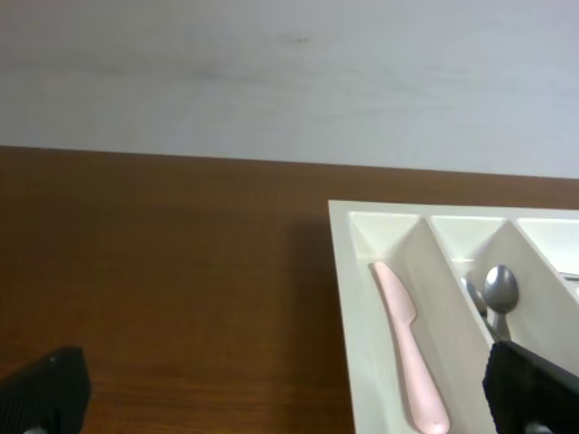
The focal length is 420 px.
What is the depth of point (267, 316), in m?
0.351
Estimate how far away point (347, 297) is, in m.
0.275
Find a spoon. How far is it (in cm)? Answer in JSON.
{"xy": [500, 281], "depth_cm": 38.0}
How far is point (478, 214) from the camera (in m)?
0.410
